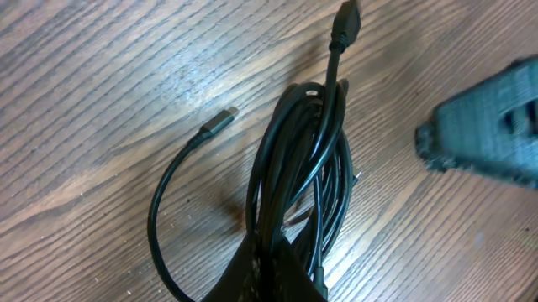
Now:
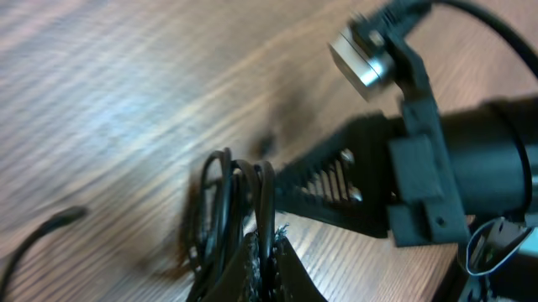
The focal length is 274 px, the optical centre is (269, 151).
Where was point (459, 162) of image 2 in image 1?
out of view
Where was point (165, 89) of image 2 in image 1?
[246, 32]
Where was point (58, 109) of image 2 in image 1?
[140, 47]
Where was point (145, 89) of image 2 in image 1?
[225, 30]
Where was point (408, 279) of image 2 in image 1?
[498, 282]
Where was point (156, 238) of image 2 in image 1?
[226, 192]
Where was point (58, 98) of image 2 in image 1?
[141, 35]
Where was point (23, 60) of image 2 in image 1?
out of view
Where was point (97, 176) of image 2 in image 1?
[174, 121]
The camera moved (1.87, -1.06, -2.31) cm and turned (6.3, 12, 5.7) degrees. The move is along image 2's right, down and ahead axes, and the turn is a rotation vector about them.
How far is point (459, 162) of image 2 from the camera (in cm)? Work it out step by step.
Same point in image 1: out of view, so can't triangulate
Estimated depth ≈ 12.5 cm
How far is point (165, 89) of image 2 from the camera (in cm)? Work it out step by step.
Same point in image 1: (246, 32)
Lens distortion: small
Corrected for the turn = (246, 32) rotated by (-6.3, -12, -5.7) degrees = (178, 68)
Disparity in y = 68 - 89 = -21 px
Pixels from centre = 68 - 151 = -83 px
Depth = (focal length · move down - pixels from centre · move ahead) / disparity = (274 · (-1.06) - (-83) · (-2.31)) / (-21) = (-290.44 - 191.73) / (-21) = -482.17 / (-21) = 23.0 cm
